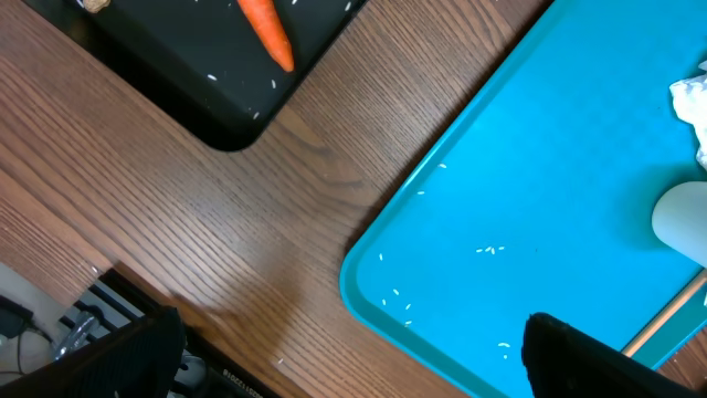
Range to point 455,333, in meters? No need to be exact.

0.33m.

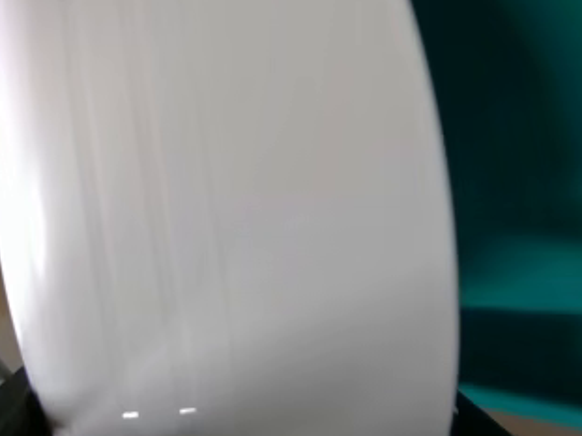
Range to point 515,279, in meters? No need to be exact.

0.12m.

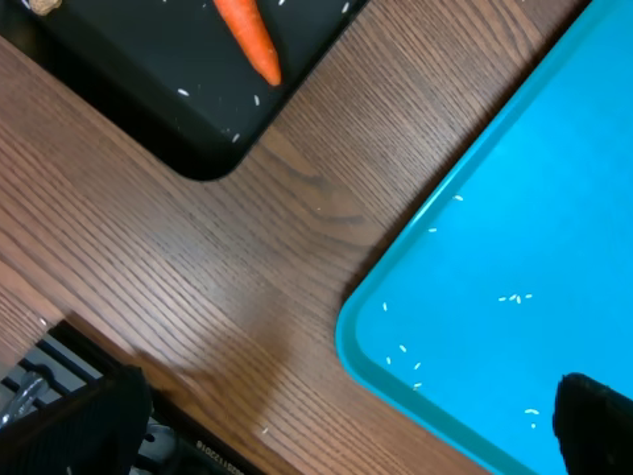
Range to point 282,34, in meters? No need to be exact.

0.26m.

